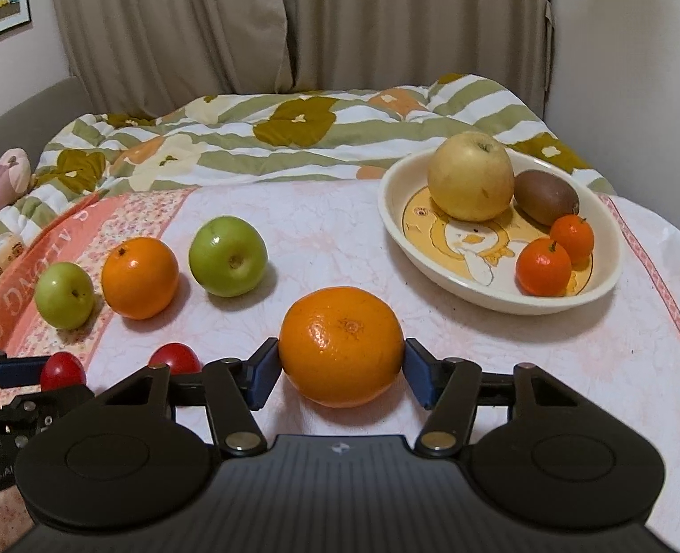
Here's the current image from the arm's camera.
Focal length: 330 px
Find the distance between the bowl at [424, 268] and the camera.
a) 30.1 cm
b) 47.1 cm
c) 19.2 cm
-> c
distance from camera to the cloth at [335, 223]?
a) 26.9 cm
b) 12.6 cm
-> a
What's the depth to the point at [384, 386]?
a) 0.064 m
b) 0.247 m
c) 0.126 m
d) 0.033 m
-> c
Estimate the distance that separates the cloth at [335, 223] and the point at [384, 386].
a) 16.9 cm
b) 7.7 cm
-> a
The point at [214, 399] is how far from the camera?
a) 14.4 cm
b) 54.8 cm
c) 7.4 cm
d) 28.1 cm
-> c
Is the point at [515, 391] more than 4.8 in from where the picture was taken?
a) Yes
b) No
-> b
